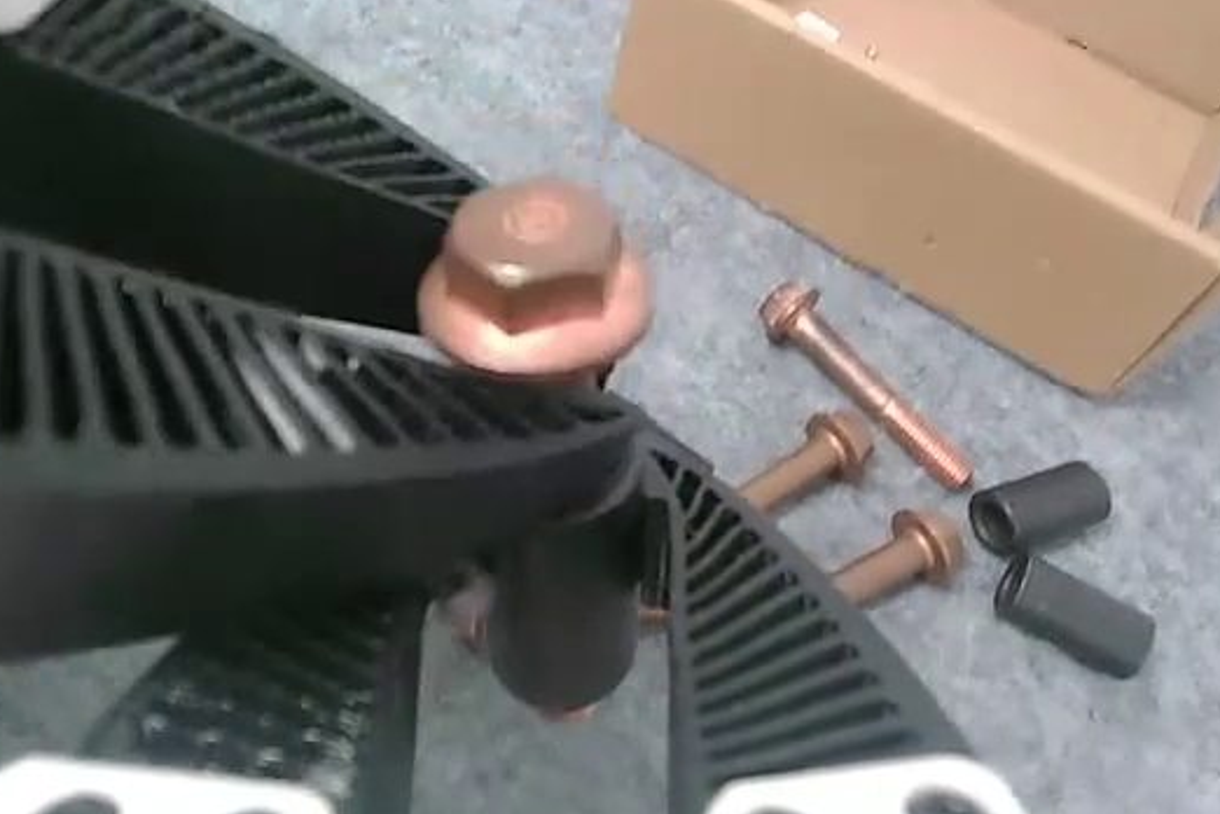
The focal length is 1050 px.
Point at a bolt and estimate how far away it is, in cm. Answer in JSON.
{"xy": [791, 319], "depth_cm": 30.6}
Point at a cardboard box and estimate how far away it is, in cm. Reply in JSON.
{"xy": [987, 69], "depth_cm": 42.5}
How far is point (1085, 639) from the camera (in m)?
0.261
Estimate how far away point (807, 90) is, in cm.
31.3
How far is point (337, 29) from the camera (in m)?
0.367
